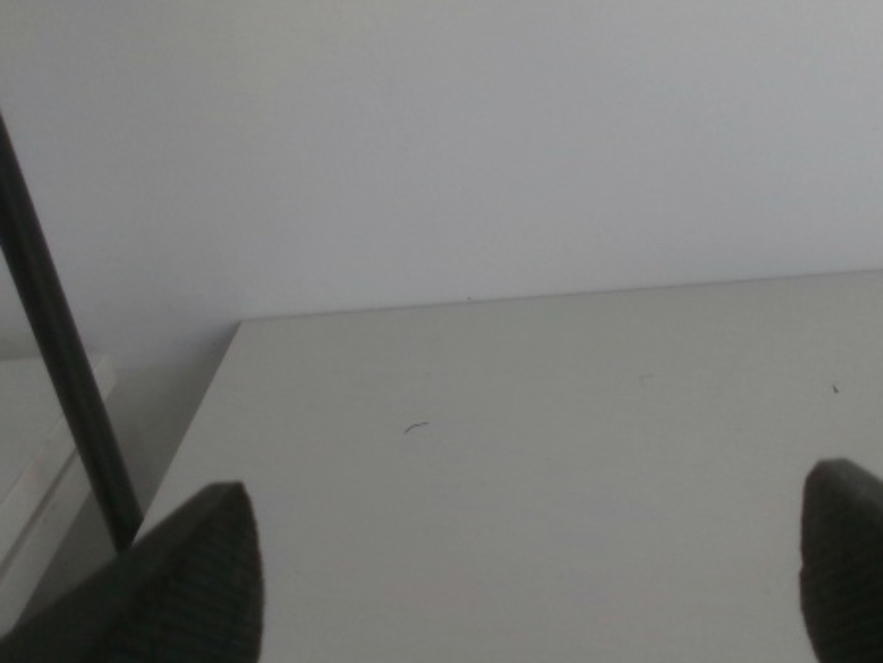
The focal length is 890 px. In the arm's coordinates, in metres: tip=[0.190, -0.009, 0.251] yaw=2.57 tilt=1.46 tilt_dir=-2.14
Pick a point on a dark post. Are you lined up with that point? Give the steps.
Dark post: pixel (10, 202)
Going straight down, the gripper lands: below the image
Error right in the image ≈ -0.243 m
Error up in the image ≈ 0.316 m
Image right, in the arm's axes = (cos(yaw), sin(yaw)) = (cos(2.57), sin(2.57)) = (-0.841, 0.541)
Image up, in the arm's axes = (-sin(yaw), cos(yaw)) = (-0.541, -0.841)
Move = error right × image right + error up × image up = -0.243 × (-0.841, 0.541) + 0.316 × (-0.541, -0.841) = (0.033, -0.397) m
Target = tip + move = (0.190, -0.009) + (0.033, -0.397) = (0.223, -0.406) m
Length of the move = √(0.033² + (-0.397)²) = 0.398 m
Lined up (within 0.02 m)? 0.398 ≥ 0.02, so no
